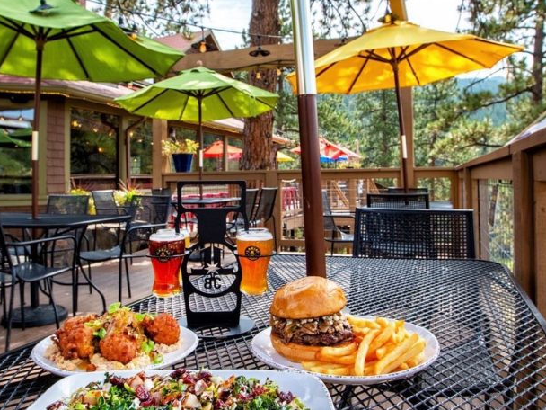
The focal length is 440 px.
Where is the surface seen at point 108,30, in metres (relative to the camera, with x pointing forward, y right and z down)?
(3.30, -1.23, -1.30)

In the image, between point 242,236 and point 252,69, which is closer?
point 242,236

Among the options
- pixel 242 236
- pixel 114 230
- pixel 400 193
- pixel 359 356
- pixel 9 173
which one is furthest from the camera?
pixel 9 173

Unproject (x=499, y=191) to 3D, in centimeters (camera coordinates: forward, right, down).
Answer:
(307, 158, -9)

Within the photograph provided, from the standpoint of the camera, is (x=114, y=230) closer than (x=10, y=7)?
No

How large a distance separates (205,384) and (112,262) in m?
5.67

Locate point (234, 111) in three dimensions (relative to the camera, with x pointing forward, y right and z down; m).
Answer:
(6.11, -0.53, -1.28)

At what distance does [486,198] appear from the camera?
11.7ft

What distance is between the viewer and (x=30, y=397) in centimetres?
71

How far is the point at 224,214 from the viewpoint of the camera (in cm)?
108

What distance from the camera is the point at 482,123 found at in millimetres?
10889

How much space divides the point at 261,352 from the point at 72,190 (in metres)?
8.64

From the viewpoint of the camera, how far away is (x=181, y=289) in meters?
1.22

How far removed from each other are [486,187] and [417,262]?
214cm

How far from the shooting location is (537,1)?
29.4 feet

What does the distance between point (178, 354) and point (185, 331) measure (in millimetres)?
107

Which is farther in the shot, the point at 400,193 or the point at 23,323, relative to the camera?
the point at 400,193

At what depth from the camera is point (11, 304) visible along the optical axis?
268 cm

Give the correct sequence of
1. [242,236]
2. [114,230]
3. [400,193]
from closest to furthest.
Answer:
[242,236], [400,193], [114,230]

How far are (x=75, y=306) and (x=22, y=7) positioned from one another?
2037 mm

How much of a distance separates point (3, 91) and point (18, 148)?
3.53 ft

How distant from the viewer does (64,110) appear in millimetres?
8599

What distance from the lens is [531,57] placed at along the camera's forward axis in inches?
414
